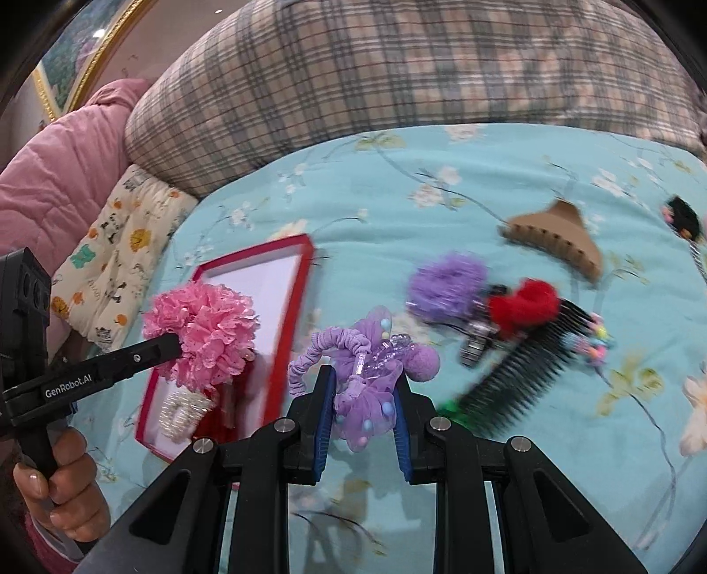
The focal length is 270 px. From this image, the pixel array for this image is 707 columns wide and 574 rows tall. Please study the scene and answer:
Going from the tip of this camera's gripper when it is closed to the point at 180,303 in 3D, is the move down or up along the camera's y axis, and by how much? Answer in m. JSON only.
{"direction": "up", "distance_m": 0.036}

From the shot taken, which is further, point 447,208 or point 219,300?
point 447,208

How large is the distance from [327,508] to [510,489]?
0.532 feet

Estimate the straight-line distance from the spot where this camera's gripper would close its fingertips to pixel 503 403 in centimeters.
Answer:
11.2

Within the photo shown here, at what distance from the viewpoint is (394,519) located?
14.3 centimetres

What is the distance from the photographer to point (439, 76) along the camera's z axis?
291 mm

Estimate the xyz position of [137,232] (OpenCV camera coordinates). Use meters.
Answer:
(-0.528, -0.169, 0.477)

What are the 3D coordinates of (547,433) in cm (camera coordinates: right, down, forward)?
(12.7, 8.8, 13.6)

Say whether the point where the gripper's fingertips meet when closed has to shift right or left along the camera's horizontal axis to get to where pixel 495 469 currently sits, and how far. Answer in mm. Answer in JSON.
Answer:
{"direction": "right", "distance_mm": 38}

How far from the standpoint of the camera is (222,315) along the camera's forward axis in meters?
0.183

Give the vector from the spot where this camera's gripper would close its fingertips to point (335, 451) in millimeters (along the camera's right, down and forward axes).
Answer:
(-19, 79, 61)

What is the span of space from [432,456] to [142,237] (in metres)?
0.708

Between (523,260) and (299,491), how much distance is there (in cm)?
28.5

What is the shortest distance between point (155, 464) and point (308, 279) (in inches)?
12.00

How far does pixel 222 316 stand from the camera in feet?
0.601

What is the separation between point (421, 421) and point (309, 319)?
20.8cm

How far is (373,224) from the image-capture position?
1.046 feet

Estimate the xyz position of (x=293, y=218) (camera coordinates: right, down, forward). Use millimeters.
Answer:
(-95, -123, 375)

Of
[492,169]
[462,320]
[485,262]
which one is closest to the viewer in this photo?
[462,320]

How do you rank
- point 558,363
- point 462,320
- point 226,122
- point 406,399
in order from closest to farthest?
point 406,399 < point 558,363 < point 462,320 < point 226,122

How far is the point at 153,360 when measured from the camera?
0.155 metres

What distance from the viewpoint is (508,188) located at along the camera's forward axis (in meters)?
0.261

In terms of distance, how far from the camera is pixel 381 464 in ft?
0.579

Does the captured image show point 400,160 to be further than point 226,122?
No

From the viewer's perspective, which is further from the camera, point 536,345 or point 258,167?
point 258,167

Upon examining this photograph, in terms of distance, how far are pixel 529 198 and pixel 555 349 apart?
179 millimetres

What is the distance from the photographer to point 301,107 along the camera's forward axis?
36.8 centimetres
